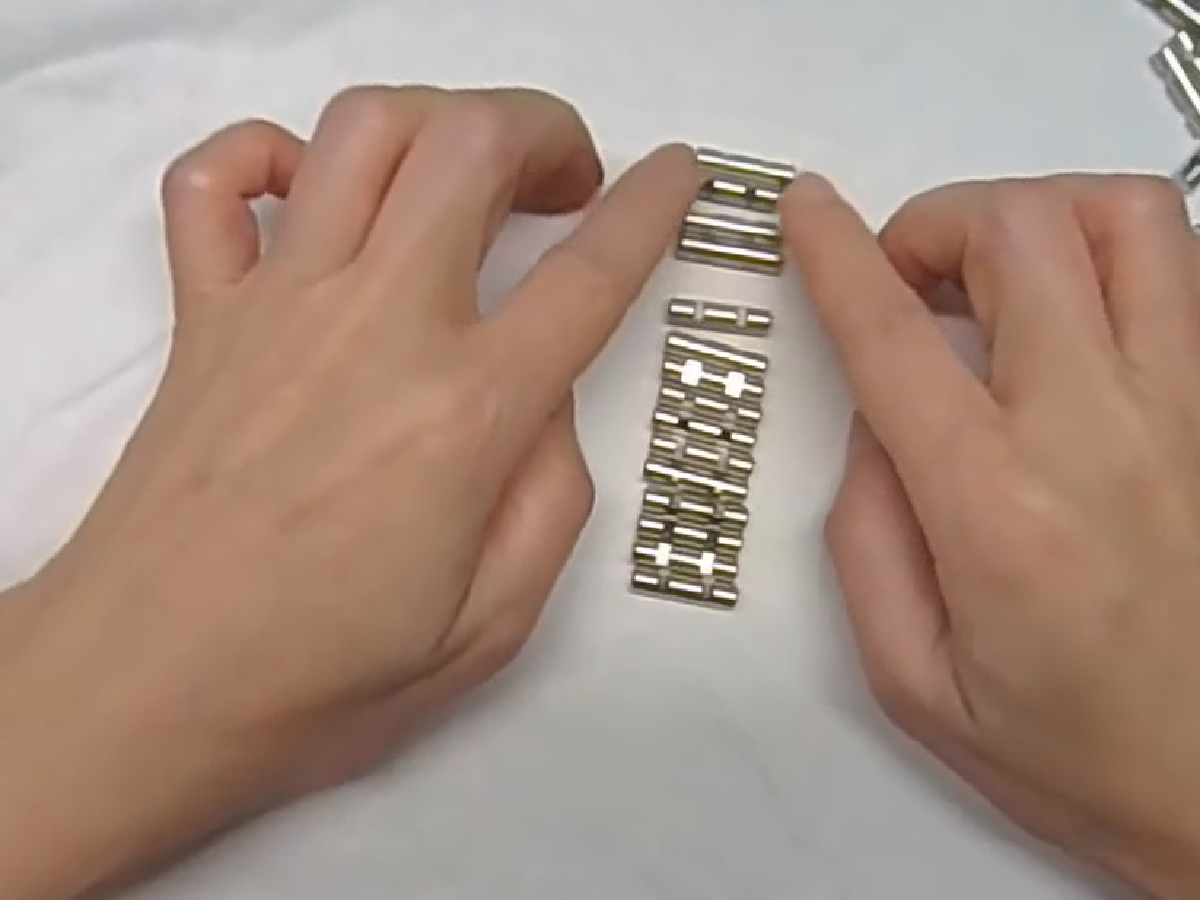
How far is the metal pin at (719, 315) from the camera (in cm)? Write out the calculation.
Edge pixels: (665, 310), (772, 324)
True size ~ 2.1 cm
Apparent size = sqrt((772 - 665)**2 + (324 - 310)**2) = 108 px
Focal length ~ 1170 px
Depth = focal length * true size / apparent size = 1170 * 2.1 / 108 = 22.8 cm
